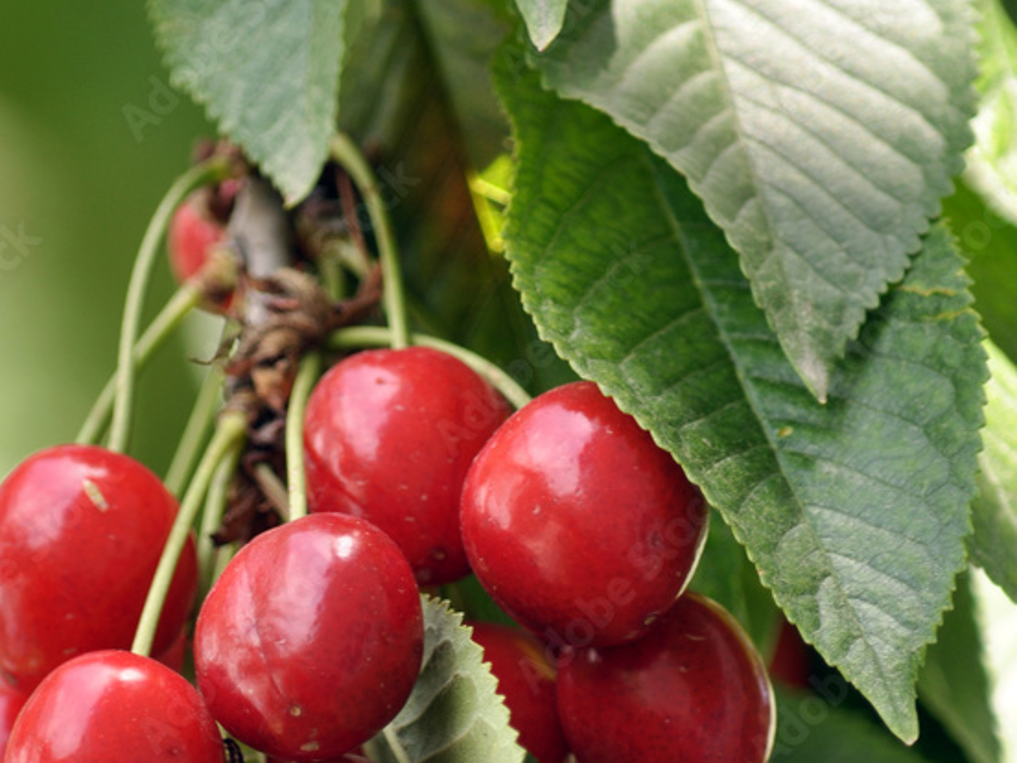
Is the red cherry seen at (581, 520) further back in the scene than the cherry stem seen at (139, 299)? No.
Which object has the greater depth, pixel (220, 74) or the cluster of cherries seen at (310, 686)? That's pixel (220, 74).
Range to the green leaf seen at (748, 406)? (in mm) It's 207 millimeters away.
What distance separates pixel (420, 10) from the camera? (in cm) Estimated at 30.2 centimeters.
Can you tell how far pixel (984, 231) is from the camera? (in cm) Depth: 23.7 centimeters.
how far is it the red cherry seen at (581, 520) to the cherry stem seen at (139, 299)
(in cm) About 7.4 centimeters apart.
